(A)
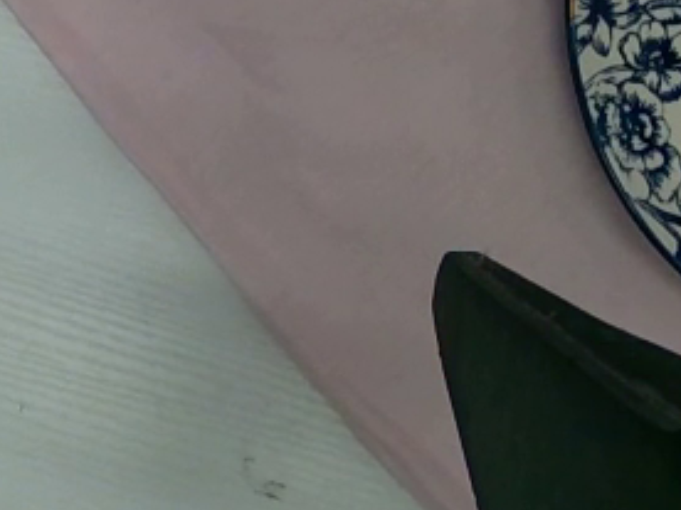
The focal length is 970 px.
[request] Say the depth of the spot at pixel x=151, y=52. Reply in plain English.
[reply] 28.8cm or so.
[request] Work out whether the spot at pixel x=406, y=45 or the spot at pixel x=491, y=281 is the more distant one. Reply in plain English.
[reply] It would be the spot at pixel x=406, y=45.
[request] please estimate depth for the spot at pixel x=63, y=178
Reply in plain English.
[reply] About 29.5cm from the camera.
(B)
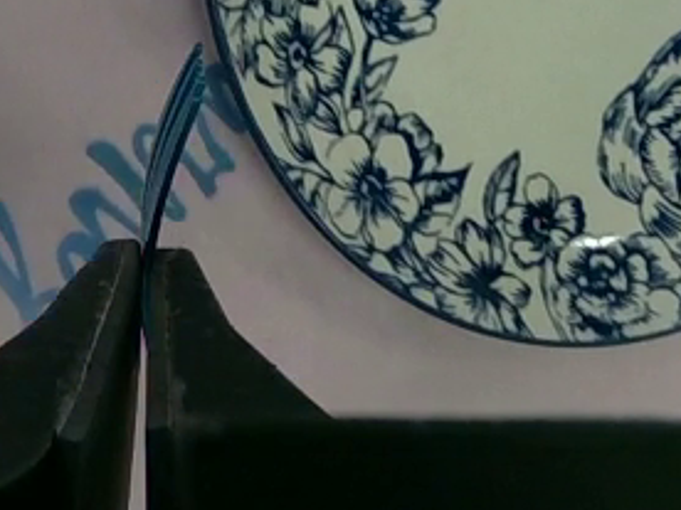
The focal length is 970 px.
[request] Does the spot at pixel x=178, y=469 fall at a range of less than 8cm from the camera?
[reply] Yes
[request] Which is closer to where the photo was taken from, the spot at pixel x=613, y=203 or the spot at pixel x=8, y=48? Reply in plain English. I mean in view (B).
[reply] The spot at pixel x=8, y=48 is closest.
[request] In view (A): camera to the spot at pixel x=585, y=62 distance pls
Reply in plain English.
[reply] The depth is 28.2cm.
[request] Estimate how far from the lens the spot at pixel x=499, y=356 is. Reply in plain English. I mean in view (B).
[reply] Depth: 27.8cm.
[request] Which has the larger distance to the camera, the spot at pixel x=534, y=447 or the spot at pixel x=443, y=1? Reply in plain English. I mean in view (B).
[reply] That's the spot at pixel x=443, y=1.
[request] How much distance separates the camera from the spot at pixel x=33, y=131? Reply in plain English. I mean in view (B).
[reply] Looks like 22.0cm.
